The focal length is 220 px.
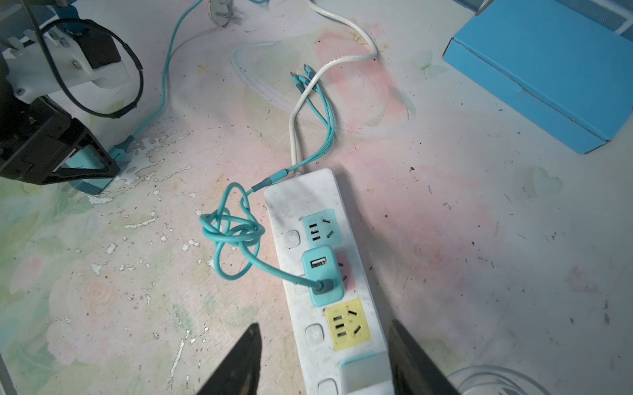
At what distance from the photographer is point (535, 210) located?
24.5 centimetres

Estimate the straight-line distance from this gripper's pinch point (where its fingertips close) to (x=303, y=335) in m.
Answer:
0.126

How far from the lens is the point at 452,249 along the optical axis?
24.0 centimetres

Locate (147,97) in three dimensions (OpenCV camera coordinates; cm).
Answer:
(-25.1, -14.6, 32.4)

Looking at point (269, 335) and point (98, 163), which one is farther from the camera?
point (98, 163)

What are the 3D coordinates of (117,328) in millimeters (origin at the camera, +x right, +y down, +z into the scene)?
(-221, 126, 241)

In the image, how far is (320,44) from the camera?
32.8 centimetres

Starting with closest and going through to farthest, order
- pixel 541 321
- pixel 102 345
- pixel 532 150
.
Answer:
pixel 541 321, pixel 102 345, pixel 532 150

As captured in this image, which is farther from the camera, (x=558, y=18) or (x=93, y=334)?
(x=558, y=18)

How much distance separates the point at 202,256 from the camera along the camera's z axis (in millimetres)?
256

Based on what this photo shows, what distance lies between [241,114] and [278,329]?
0.843 ft

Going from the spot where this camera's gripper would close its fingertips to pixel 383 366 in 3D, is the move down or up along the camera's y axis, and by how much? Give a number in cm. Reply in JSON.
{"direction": "down", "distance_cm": 7.7}

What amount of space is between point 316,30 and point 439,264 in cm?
34.8

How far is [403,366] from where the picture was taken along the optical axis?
76mm

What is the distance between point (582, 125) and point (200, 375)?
472 millimetres

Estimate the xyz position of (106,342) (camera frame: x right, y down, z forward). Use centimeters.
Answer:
(-23.0, 13.8, 23.9)

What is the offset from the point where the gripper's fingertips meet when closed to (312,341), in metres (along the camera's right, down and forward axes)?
(-0.008, 0.065, 0.106)

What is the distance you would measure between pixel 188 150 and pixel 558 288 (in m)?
0.446

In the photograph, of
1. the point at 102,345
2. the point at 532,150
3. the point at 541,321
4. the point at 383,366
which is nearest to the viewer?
the point at 383,366

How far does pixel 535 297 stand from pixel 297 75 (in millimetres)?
366

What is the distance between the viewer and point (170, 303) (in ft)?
0.803

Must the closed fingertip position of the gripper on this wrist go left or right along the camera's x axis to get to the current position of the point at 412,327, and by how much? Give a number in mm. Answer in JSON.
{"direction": "right", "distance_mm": 93}

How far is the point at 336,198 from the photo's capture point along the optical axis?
23.3 cm

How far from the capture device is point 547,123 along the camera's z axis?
0.263 m

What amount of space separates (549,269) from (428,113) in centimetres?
20.5

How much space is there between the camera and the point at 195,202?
0.899 feet
